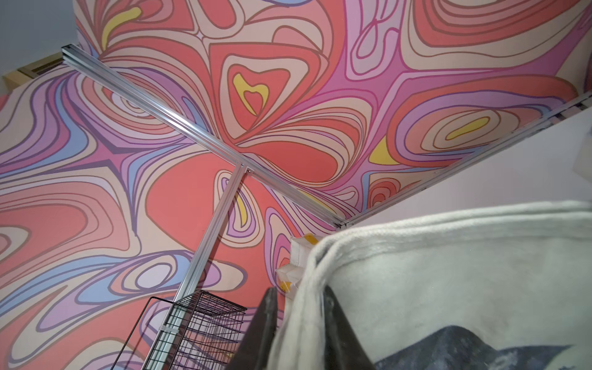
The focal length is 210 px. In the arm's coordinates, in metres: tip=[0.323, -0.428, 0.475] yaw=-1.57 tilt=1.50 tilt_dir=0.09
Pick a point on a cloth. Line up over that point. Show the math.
Cloth: pixel (461, 281)
Where the gripper would land: (375, 334)
Offset right in the picture ≈ 0.046 m
Offset up in the picture ≈ 0.017 m
Picture right, in the arm's axes = (cos(yaw), sin(yaw)) = (cos(-1.57), sin(-1.57)) = (0.001, -1.000)
Picture up, in the arm's axes = (-sin(yaw), cos(yaw)) = (1.000, 0.001)
Move = offset right × picture right + offset up × picture up = 0.046 × (0.001, -1.000) + 0.017 × (1.000, 0.001) = (0.017, -0.046) m
New position = tip + move = (0.323, -0.428) + (0.017, -0.046) = (0.340, -0.474) m
Length of the move = √(0.017² + (-0.046)²) = 0.049 m
Lined up before the move (within 0.02 m)? 0.049 ≥ 0.02, so no
